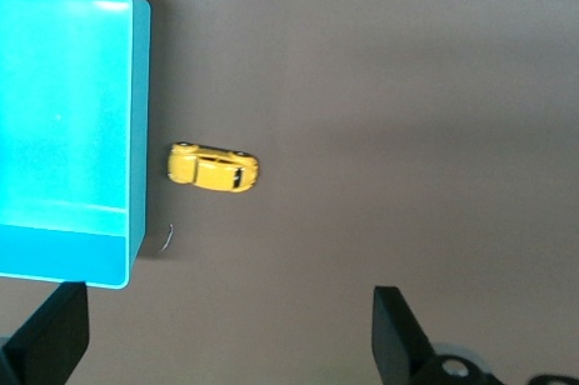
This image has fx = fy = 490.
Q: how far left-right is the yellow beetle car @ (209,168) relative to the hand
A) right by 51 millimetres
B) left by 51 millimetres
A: B
